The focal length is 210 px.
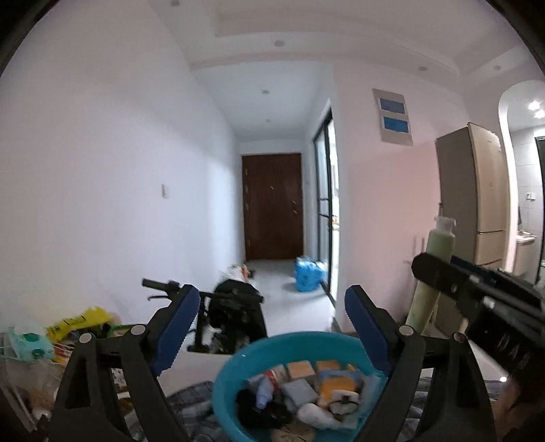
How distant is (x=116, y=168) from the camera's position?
740mm

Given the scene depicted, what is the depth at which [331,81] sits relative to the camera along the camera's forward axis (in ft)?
4.71

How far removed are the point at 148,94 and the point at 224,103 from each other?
5.109ft

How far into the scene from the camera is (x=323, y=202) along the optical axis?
2.81 m

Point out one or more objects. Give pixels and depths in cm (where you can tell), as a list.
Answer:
- teal basin [225, 384]: 29.2 cm
- small bluish bottle [264, 394]: 27.8 cm
- yellow bag [82, 321]

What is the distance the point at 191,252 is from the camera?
1665 mm

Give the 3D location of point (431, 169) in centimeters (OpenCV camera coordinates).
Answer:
(137.1, -52.2, 136.8)

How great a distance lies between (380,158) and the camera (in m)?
1.39

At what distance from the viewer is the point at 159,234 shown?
3.859 ft

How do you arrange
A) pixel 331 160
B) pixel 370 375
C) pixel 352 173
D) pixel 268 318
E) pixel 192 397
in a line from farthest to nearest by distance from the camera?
pixel 331 160 → pixel 268 318 → pixel 352 173 → pixel 192 397 → pixel 370 375

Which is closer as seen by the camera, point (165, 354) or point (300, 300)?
point (165, 354)

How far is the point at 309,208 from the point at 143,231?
9.703 ft

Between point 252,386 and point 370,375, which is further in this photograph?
point 252,386

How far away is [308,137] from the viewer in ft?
10.72

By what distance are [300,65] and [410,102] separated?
104.7cm

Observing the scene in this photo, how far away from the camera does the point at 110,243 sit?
72.1 cm

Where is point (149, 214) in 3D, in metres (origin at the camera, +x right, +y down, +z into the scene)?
(-0.705, -0.088, 1.058)

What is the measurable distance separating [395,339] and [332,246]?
246.4 cm
